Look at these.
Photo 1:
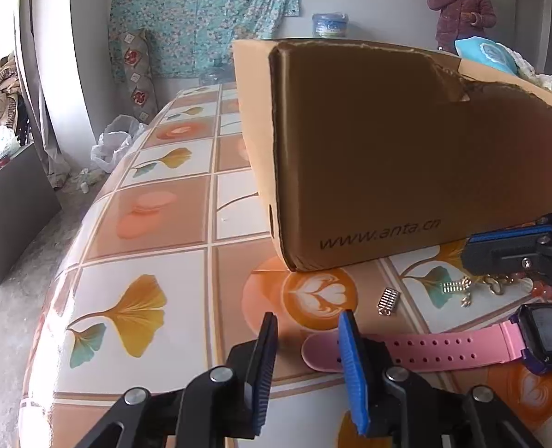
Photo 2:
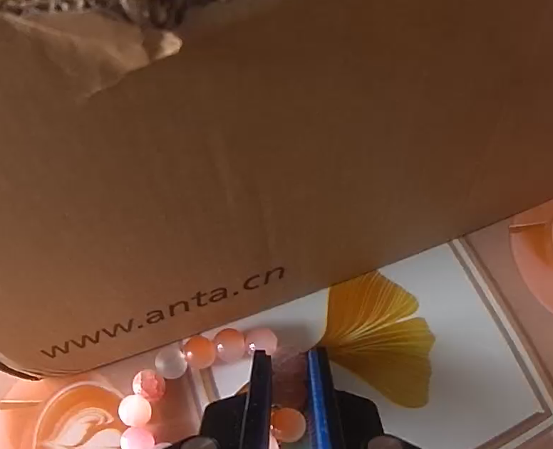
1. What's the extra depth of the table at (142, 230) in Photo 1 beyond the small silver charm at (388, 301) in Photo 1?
5.9cm
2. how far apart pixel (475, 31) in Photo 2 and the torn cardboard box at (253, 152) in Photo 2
5.2cm
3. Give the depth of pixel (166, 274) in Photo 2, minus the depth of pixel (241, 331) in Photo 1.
-2.4cm
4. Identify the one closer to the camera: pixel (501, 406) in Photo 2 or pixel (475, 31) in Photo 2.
Pixel (475, 31) in Photo 2
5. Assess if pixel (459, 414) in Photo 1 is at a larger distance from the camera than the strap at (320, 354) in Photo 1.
No
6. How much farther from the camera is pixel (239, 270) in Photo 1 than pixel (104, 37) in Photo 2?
10.8cm
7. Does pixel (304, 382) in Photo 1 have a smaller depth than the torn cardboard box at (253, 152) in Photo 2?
No
